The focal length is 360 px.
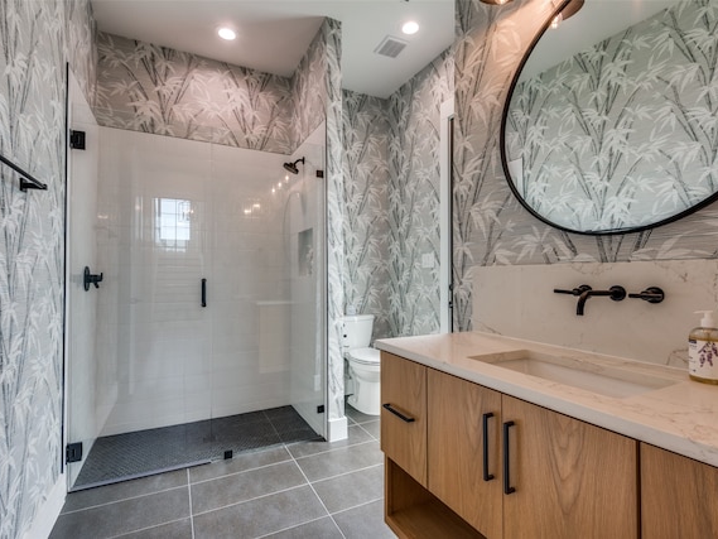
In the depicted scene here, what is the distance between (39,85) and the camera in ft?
4.79

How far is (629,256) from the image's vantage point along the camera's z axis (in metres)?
1.01

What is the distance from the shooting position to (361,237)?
10.8ft

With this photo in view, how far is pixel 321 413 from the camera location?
245cm

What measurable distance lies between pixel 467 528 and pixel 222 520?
1060 millimetres

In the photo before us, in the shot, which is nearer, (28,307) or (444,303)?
(28,307)

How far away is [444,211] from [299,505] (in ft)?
6.77

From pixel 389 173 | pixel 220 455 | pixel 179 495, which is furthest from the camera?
pixel 389 173

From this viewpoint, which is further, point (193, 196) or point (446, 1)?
point (193, 196)

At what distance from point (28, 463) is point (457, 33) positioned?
2482mm

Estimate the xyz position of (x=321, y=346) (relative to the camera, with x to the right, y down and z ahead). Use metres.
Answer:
(-0.25, 0.52, 2.46)

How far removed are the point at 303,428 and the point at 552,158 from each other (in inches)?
88.4

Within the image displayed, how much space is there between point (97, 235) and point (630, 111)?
9.19 ft

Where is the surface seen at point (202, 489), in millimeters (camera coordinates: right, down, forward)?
(-791, 1111, 1846)

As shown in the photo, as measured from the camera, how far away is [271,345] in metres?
2.93

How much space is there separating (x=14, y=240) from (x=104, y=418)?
1.66m

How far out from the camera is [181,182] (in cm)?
267

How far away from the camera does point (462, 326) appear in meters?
1.60

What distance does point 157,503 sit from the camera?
1.73 metres

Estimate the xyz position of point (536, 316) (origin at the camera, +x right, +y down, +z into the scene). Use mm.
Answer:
(614, 161, 1257)

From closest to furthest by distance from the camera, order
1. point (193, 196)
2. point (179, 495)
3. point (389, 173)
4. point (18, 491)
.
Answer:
point (18, 491), point (179, 495), point (193, 196), point (389, 173)

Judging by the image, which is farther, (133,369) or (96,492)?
(133,369)

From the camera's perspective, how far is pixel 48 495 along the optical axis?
1562 mm
